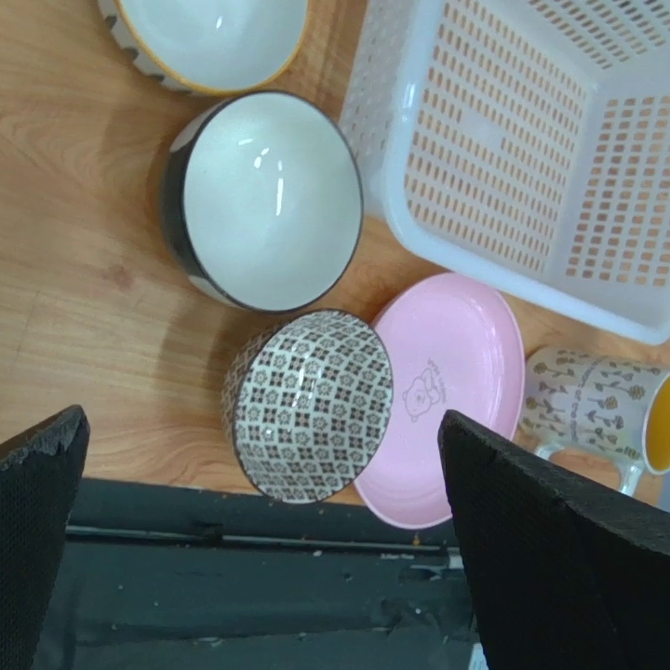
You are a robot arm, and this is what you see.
[request] If the robot turns its camera a little to the left, does the pink plate at column 445, row 327 move toward the middle of the view?
A. no
B. yes
[reply] A
[request] If the robot was trying to centre the pink plate at column 445, row 327, did its aim overshoot to the right?
A. yes
B. no
[reply] B
